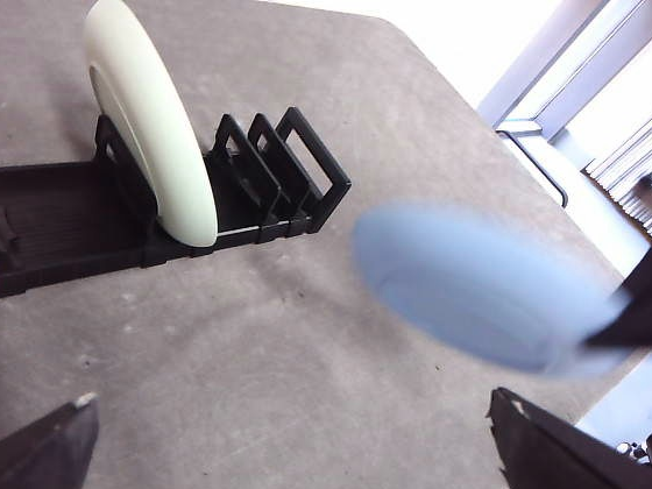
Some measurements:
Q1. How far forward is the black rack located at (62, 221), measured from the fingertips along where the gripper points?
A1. 13.4 in

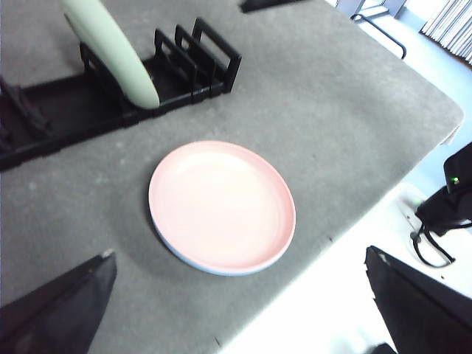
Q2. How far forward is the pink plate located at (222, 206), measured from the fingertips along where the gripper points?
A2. 12.8 in

